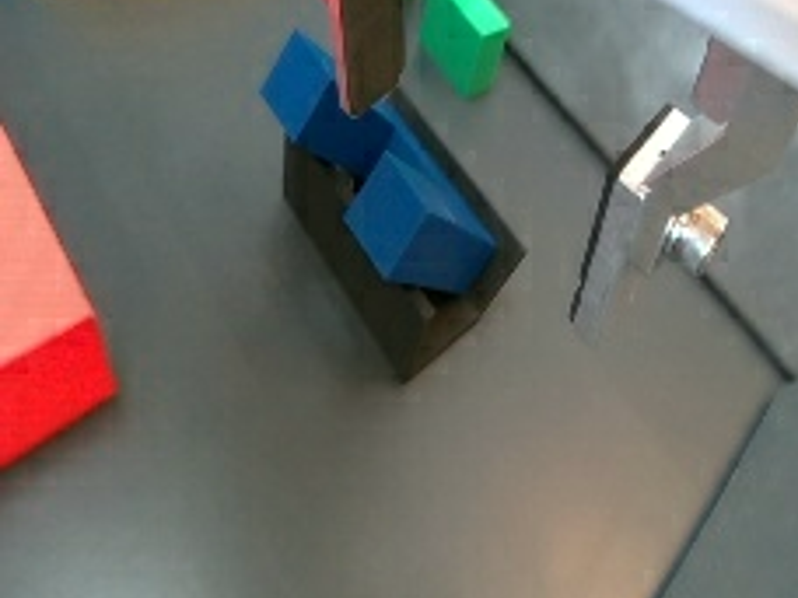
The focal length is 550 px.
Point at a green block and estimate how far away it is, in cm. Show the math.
Position in the image: (463, 29)
Edge pixels: (434, 54), (497, 10)
Size in pixels = √((497 − 434)² + (54 − 10)²) = 77 px
Real size ≈ 5.5 cm
Depth = focal length × real size / size in pixels = 550 × 5.5 / 77 = 39.3 cm
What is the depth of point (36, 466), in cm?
23.0
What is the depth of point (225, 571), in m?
0.23
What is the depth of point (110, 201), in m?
0.30
